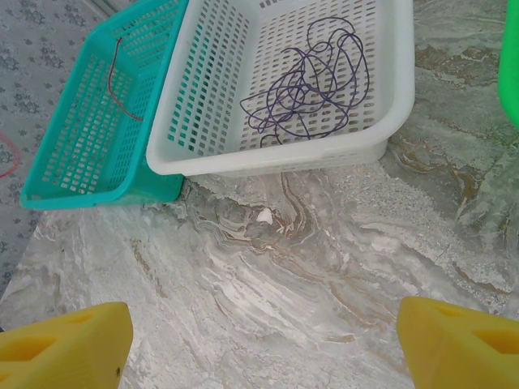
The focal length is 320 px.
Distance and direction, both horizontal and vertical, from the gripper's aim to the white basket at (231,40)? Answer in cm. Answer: Shift it 4.1 centimetres left and 7.9 centimetres up.
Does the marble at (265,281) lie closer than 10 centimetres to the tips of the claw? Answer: no
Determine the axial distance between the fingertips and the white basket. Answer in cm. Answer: About 42.9 centimetres along the axis.
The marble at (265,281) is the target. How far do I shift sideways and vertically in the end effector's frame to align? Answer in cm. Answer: Shift 0.5 centimetres right and 15.2 centimetres down.
